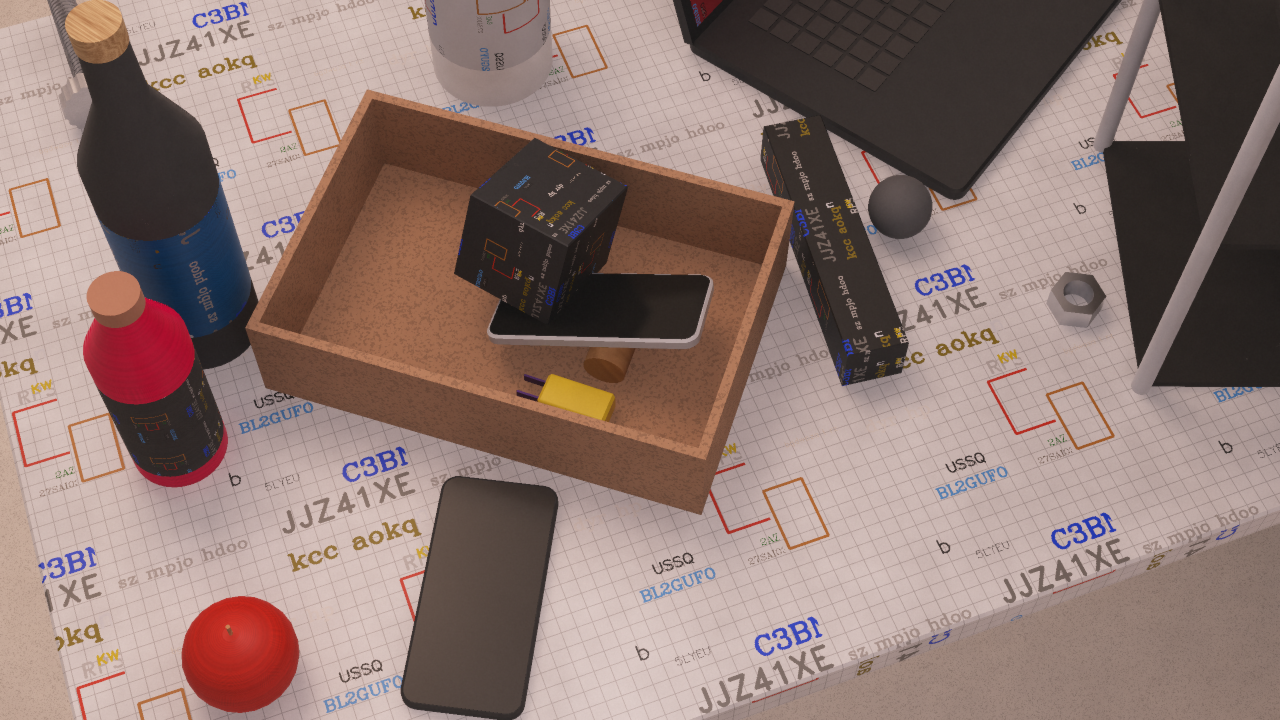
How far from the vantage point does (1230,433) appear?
3.949 ft

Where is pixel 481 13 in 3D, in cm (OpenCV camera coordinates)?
(-10.7, -23.5, 125.3)

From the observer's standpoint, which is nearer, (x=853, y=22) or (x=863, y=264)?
(x=863, y=264)

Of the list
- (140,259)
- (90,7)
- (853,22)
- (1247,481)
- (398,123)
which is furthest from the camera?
(853,22)

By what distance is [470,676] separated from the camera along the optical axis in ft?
3.630

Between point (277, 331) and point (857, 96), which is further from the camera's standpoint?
point (857, 96)

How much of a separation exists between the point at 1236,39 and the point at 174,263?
672 mm

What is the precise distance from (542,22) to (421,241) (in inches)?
6.97

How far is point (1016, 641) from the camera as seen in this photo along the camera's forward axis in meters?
2.044

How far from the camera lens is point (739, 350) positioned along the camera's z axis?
114.6 centimetres

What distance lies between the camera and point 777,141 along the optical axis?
4.181 ft

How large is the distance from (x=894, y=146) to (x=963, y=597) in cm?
34.1

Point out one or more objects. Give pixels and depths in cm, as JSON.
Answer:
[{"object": "nut", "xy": [1079, 288], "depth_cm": 125.1}, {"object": "phone", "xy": [616, 314], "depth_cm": 119.3}]

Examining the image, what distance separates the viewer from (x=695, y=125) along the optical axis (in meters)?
1.331

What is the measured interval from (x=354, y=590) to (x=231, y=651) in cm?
10.6

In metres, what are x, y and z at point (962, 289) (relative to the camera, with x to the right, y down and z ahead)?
(0.220, -0.048, 1.260)

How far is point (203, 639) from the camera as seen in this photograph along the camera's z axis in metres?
1.063

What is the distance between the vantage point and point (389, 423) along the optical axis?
3.946 feet
